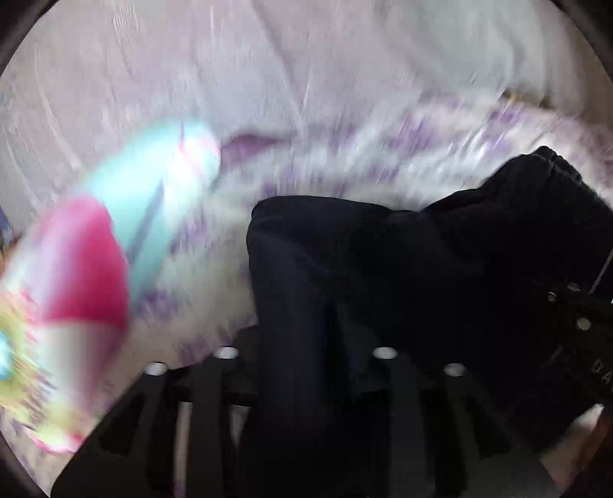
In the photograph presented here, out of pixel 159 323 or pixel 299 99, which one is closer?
pixel 159 323

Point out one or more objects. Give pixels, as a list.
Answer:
- dark pants [383,276]

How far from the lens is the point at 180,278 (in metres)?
0.176

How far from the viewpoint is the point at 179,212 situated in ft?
0.682

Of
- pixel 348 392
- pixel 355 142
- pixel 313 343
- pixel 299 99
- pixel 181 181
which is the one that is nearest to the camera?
pixel 348 392

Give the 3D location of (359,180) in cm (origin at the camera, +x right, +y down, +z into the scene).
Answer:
(5.3, -6.9, 21.4)

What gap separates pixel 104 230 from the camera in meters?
0.120

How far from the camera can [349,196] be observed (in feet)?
0.686

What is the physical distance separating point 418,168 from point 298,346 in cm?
19.2

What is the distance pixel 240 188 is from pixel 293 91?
0.535 ft

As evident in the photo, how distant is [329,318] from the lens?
0.108 meters

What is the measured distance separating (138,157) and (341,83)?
262 millimetres

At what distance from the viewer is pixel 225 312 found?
0.149 m

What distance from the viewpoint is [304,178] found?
0.241m

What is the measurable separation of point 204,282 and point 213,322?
40 millimetres

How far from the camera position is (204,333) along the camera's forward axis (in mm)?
138

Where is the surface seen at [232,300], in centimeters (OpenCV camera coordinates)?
(-4.9, 3.3, 15.7)

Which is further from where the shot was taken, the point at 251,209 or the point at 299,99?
the point at 299,99
